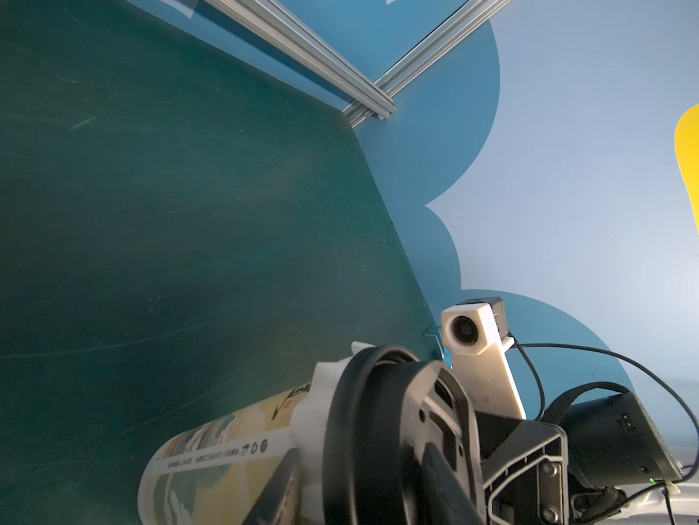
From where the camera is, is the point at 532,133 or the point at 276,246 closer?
the point at 276,246

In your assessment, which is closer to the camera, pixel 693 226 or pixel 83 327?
pixel 83 327

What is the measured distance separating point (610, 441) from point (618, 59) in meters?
0.545

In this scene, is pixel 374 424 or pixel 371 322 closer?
pixel 374 424

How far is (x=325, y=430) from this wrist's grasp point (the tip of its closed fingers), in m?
0.020

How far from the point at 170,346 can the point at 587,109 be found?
0.658 metres

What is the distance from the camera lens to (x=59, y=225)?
6.95 inches

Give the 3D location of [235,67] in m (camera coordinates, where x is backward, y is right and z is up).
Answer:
(-0.347, -0.128, 0.205)

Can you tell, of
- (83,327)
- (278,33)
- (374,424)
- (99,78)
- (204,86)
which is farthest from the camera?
(278,33)

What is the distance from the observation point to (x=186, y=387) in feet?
0.648

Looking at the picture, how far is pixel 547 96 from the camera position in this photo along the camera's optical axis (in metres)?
0.504

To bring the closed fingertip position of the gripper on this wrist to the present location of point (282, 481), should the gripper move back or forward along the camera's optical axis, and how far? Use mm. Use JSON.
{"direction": "back", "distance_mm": 19}

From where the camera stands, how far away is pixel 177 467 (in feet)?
0.468

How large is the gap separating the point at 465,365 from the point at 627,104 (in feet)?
1.753

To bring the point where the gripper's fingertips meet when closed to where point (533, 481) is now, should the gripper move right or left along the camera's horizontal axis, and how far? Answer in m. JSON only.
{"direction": "right", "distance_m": 0.100}

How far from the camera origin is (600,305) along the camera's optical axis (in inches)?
20.64

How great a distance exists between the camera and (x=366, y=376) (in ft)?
0.297

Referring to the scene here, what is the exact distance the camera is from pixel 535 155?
1.730ft

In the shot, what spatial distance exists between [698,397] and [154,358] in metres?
0.821

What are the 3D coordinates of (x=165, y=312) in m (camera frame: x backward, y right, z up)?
(-0.204, -0.124, -0.032)

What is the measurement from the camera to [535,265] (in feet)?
1.844

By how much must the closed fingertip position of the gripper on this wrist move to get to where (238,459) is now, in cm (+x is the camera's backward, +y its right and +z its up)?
(-1.9, -4.7, -1.6)

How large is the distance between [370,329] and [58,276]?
1.002 ft

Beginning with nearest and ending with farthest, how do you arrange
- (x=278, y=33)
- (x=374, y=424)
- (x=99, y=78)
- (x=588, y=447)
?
(x=374, y=424) < (x=588, y=447) < (x=99, y=78) < (x=278, y=33)

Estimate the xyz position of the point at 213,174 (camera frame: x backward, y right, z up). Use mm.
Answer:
(-274, -122, 73)

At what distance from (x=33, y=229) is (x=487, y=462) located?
11.02 inches

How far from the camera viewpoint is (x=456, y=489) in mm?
68
